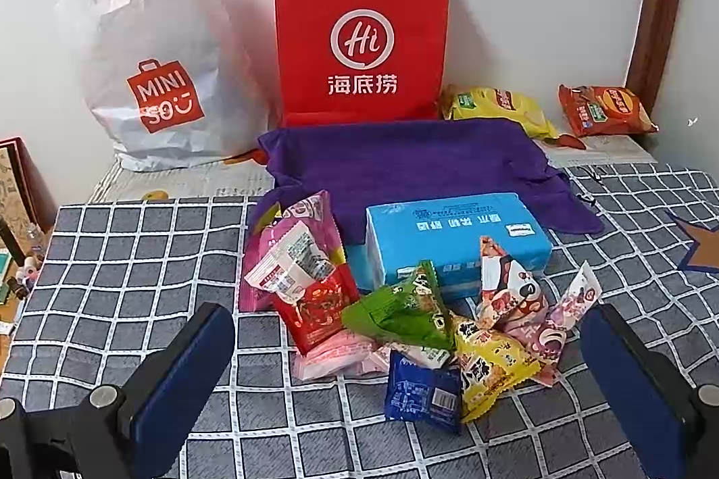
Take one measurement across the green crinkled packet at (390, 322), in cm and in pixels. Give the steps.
True size ≈ 6.7 cm
Edge pixels: (357, 333), (444, 305)
Size in the image = √((444 − 357)² + (333 − 305)²) = 91 px
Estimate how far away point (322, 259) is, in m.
0.338
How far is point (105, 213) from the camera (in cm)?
39.8
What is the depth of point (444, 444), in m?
0.247
